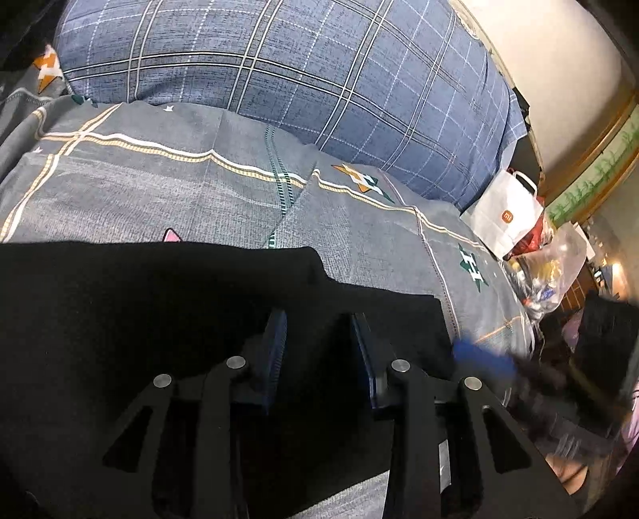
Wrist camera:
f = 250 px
Prompt: What depth does the camera see point (303,137) at? Roughly is fine. Answer in a sentence.
Response: The depth is 0.35 m.

Prompt: What depth does the camera see point (233,285) at? Roughly is fine. Answer in a sentence.
Response: The depth is 0.12 m.

Prompt: What depth does the camera see point (139,200) at? Roughly is fine. Answer in a sentence.
Response: The depth is 0.13 m.

